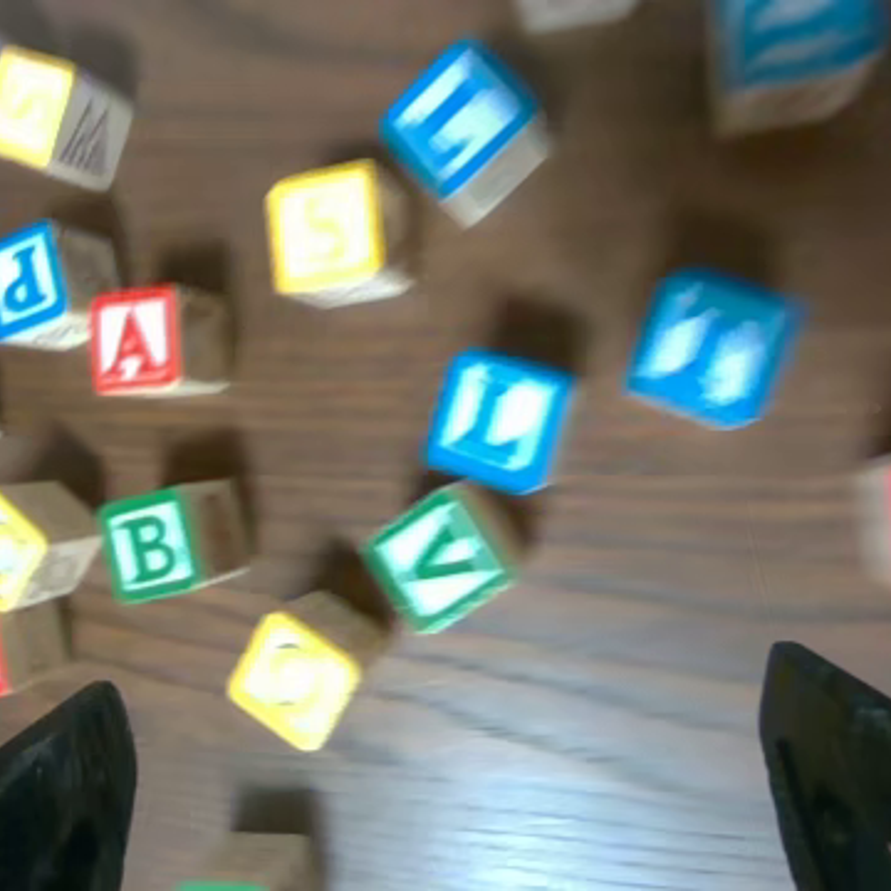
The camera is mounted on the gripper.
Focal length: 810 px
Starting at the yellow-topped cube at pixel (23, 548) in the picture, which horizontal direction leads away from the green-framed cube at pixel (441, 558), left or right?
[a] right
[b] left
[b]

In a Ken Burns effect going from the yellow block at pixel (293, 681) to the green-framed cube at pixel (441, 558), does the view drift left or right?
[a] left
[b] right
[b]

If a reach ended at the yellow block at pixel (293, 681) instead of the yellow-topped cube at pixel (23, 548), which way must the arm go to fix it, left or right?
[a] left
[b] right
[a]

